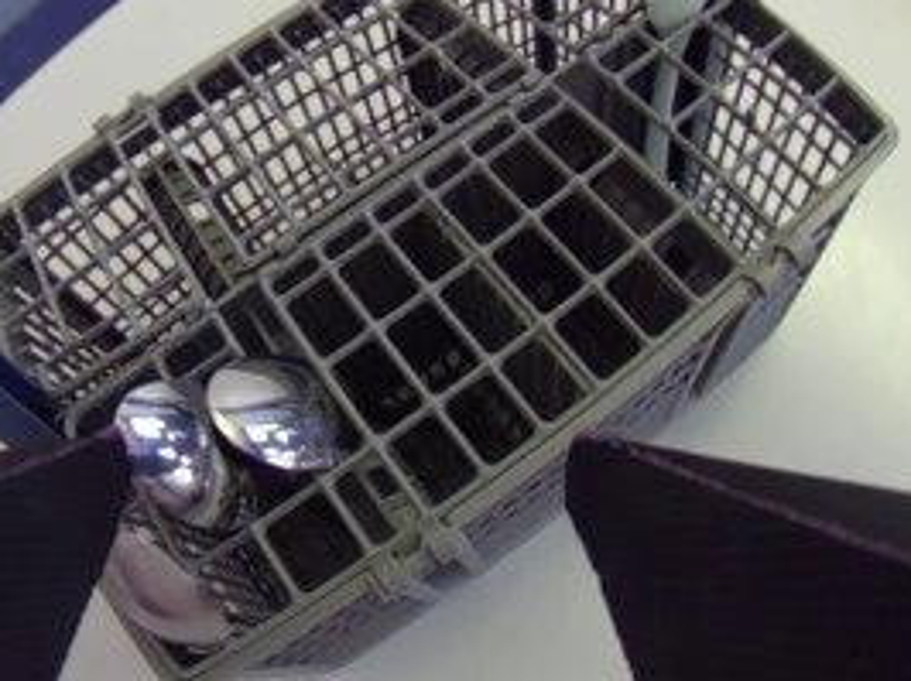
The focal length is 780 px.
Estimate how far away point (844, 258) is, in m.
0.265
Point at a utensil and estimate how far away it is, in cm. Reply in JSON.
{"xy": [268, 405], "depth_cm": 15.9}
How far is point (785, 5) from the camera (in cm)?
33.1
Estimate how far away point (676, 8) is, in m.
0.183
